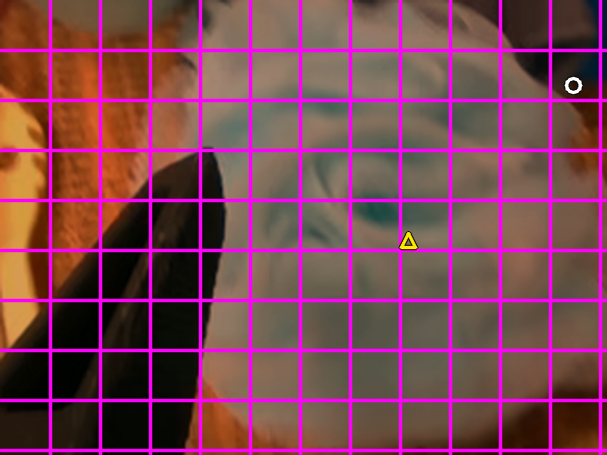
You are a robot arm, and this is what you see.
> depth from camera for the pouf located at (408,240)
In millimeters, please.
around 177mm
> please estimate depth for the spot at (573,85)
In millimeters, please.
around 294mm
